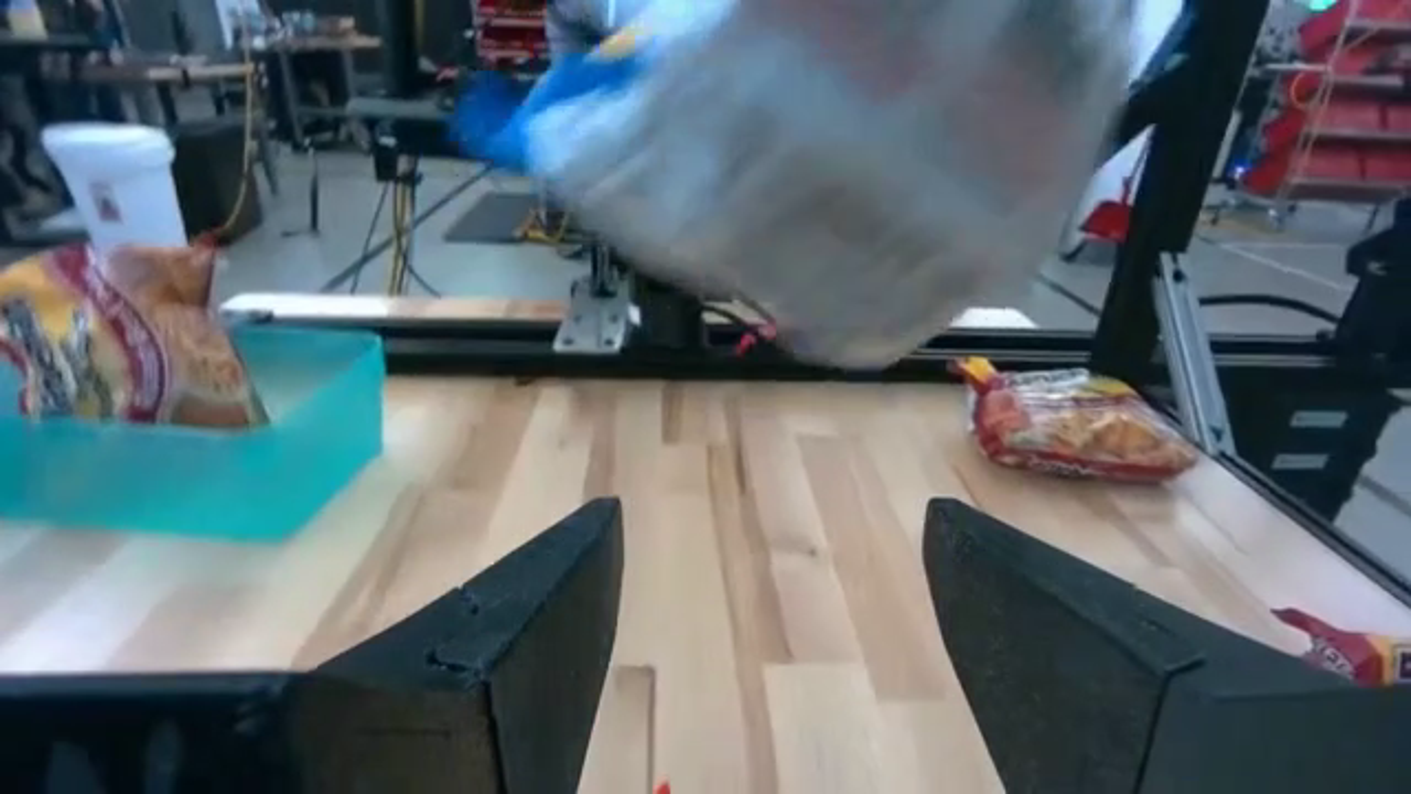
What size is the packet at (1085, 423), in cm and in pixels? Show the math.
Actual size ≈ 12.0 cm
Edge pixels: (972, 411), (1179, 433)
Size in pixels = √((1179 − 972)² + (433 − 411)²) = 208 px
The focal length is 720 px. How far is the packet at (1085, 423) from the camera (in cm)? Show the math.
Depth = focal length × actual size ÷ size in pixels = 720 × 12.0 ÷ 208 = 41.5 cm
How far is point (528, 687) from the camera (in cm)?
6.8
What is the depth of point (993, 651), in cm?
8.5
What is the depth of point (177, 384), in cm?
38.7
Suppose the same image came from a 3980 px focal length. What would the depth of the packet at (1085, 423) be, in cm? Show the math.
Depth = focal length × actual size ÷ size in pixels = 3980 × 12.0 ÷ 208 = 229.6 cm
